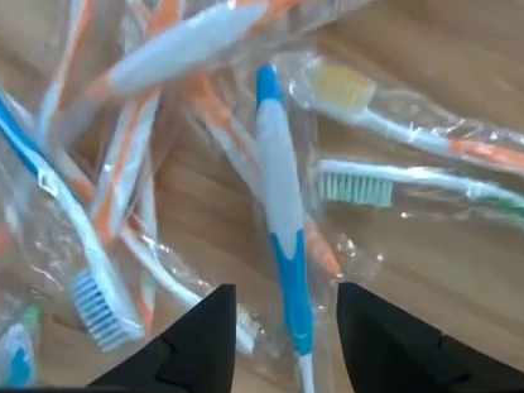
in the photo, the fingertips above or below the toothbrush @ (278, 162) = Below.
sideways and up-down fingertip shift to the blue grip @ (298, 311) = Right: 0.8 centimeters, down: 3.6 centimeters.
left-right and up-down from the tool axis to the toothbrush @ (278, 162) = Left: 0.1 centimeters, up: 2.4 centimeters.
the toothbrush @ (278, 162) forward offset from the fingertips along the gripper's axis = 5.9 centimeters.
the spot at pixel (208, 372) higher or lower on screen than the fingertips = Lower.
